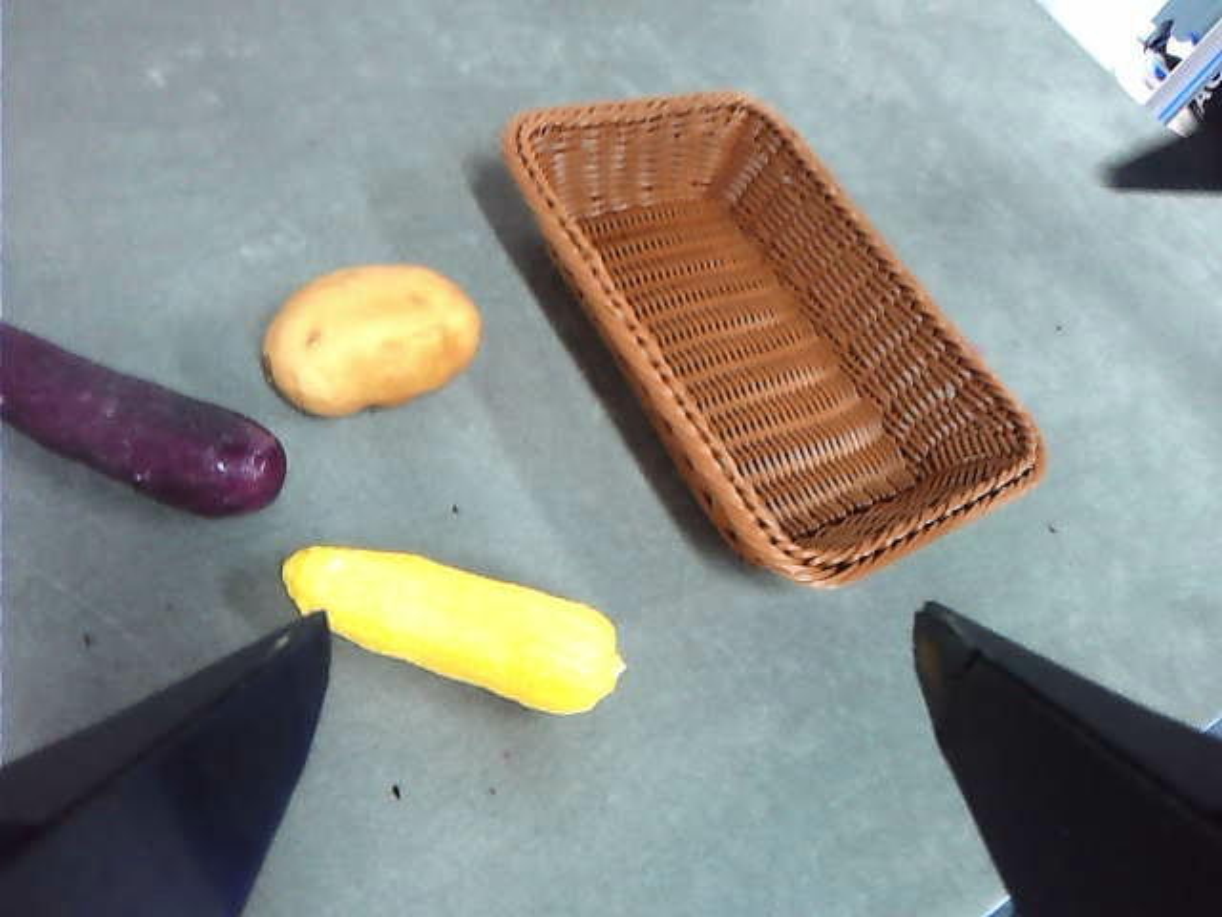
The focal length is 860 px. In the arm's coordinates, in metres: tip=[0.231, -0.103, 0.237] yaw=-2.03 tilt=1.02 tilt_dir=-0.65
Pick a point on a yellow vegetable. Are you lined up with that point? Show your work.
Yellow vegetable: at (461, 627)
Spot straight below the gripper: (440, 901)
Offset right in the image: about -0.008 m, ignoring height (the point only appears right of the landing spot because of the viewpoint)
Offset up in the image: about 0.084 m
Image right, in the arm's axes = (cos(yaw), sin(yaw)) = (cos(-2.03), sin(-2.03)) = (-0.443, -0.896)
Image up, in the arm's axes = (-sin(yaw), cos(yaw)) = (0.896, -0.443)
Move = offset right * image right + offset up * image up = -0.008 * (-0.443, -0.896) + 0.084 * (0.896, -0.443) = (0.079, -0.030) m
New position = tip + move = (0.231, -0.103) + (0.079, -0.030) = (0.310, -0.133) m
Distance to move = sqrt(0.079^2 + (-0.030)^2) = 0.085 m
Lined up (within 0.02 m)? 0.085 >= 0.02, so no
